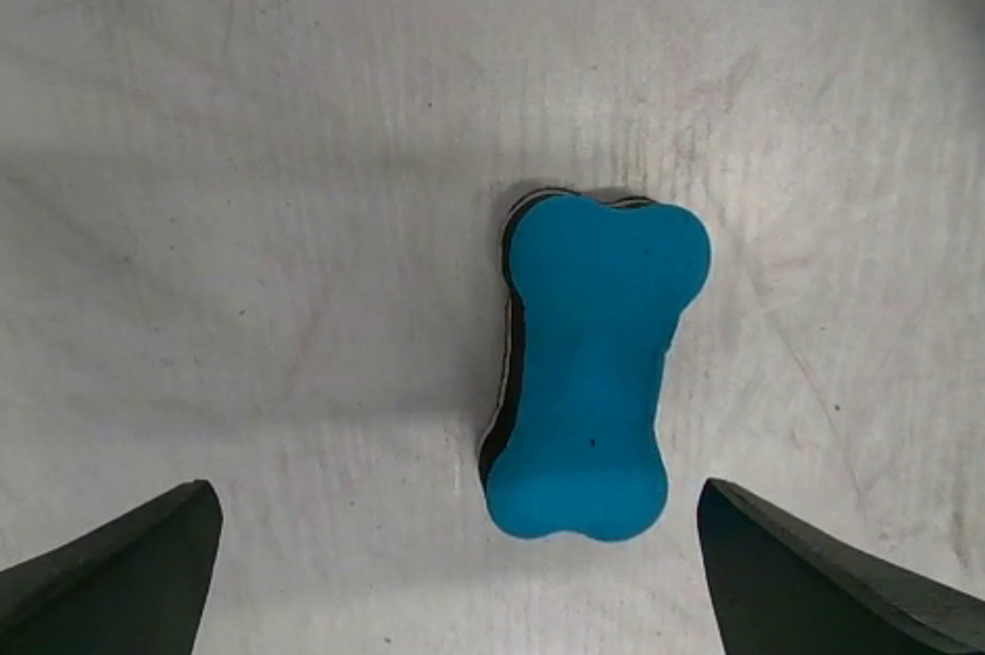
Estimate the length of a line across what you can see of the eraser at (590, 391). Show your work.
Real size: about 6.8 cm
Edge pixels: (576, 533), (611, 202)
Size in the image = sqrt((611 - 576)^2 + (533 - 202)^2) = 333 px
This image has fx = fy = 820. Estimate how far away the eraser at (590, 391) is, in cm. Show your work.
Distance from the camera = focal length * real size / size in the image = 820 * 6.8 / 333 = 16.7 cm
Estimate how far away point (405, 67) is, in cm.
15.9
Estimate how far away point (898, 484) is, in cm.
20.0
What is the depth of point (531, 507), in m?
0.171
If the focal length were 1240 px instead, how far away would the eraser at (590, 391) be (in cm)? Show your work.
Distance from the camera = focal length * real size / size in the image = 1240 * 6.8 / 333 = 25.3 cm
